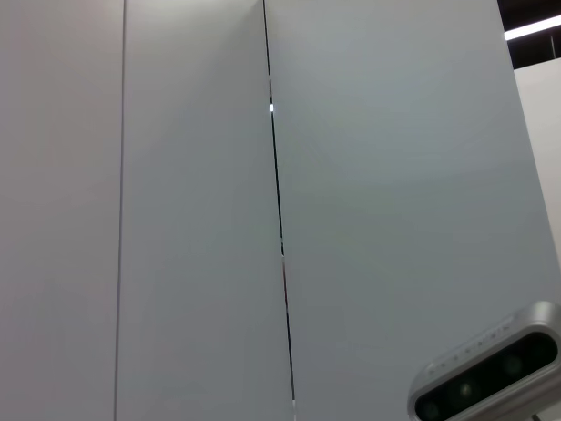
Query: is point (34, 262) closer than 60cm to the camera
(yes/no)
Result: yes
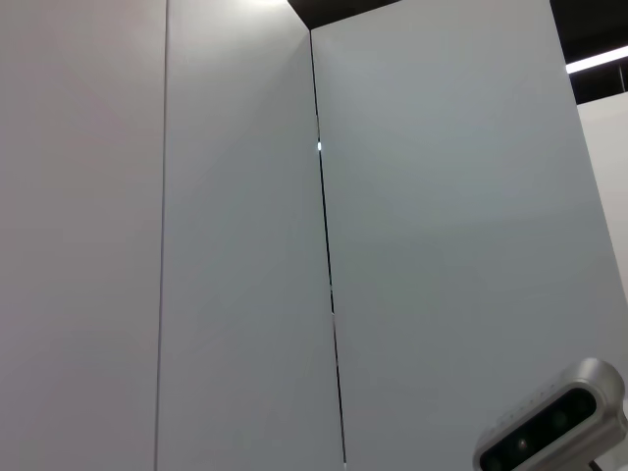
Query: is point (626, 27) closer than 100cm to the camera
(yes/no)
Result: no
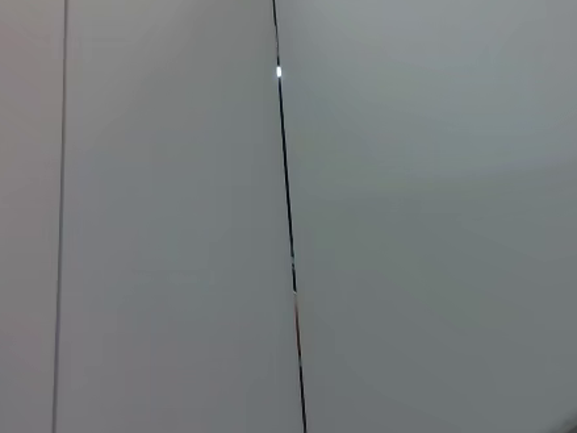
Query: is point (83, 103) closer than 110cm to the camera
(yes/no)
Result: yes
